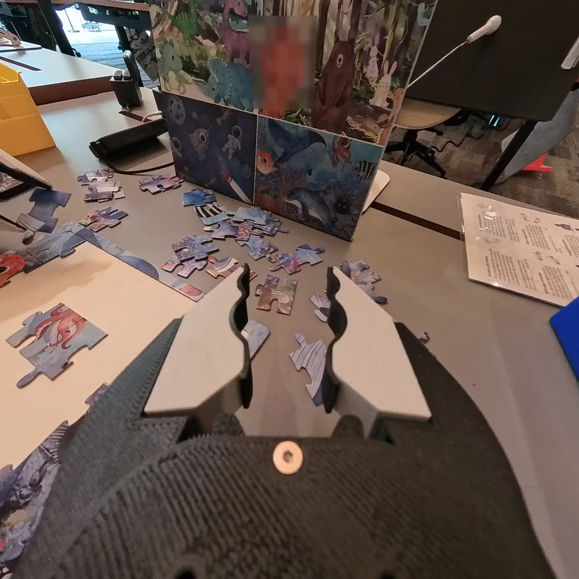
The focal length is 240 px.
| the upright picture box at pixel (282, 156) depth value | 11.7 inches |
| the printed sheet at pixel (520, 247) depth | 12.9 inches |
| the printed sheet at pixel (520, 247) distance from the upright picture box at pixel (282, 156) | 13.3 inches |
